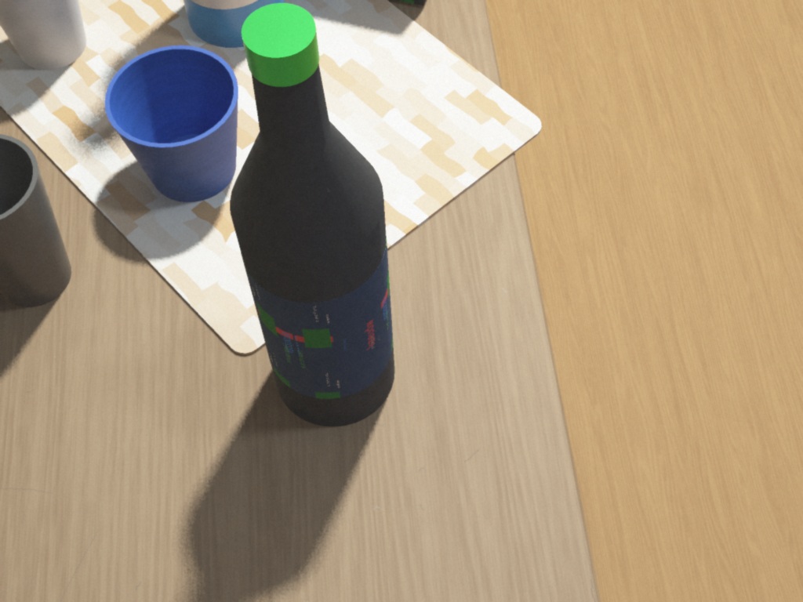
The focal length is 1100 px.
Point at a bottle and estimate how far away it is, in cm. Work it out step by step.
Location: (311, 233)
Edges: (236, 233), (382, 195)
Apparent span = sqrt((382 - 236)**2 + (233 - 195)**2) = 151 px
True span ~ 7.3 cm
Depth = focal length * true span / apparent span = 1100 * 7.3 / 151 = 53.2 cm
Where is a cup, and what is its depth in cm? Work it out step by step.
Location: (176, 113)
Edges: (171, 46), (171, 198)
Apparent span = 198 - 46 = 152 px
True span ~ 10.3 cm
Depth = focal length * true span / apparent span = 1100 * 10.3 / 152 = 74.5 cm
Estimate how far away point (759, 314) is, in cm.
155.9
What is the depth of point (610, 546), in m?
1.392
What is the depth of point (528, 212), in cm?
165.9
